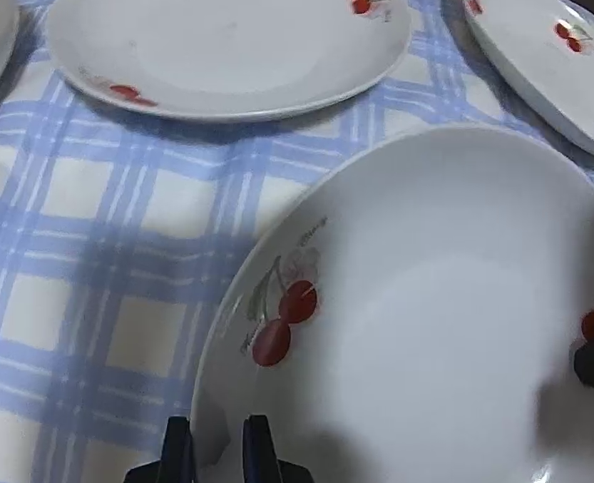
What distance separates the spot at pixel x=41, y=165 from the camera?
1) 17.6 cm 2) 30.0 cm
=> 1
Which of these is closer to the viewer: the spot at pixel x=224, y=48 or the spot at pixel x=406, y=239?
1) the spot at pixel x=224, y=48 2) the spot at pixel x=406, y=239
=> 2
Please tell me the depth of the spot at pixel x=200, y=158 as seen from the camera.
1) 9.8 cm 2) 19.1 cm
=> 2
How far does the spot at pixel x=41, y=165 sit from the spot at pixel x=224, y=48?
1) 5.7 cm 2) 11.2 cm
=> 2
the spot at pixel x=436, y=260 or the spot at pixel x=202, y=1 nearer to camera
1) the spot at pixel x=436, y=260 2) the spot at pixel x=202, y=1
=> 1
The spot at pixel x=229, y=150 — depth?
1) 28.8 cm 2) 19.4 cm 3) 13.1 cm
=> 2
